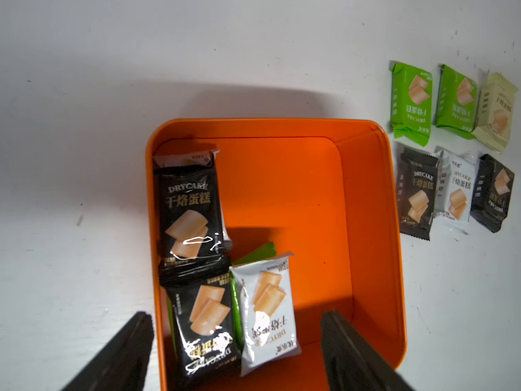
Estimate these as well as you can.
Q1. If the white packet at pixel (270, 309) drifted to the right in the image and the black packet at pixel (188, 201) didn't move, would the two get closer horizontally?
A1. no

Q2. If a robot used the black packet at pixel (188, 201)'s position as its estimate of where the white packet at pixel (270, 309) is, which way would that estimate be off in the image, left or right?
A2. left

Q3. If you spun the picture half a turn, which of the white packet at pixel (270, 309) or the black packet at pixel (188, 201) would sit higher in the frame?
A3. the white packet

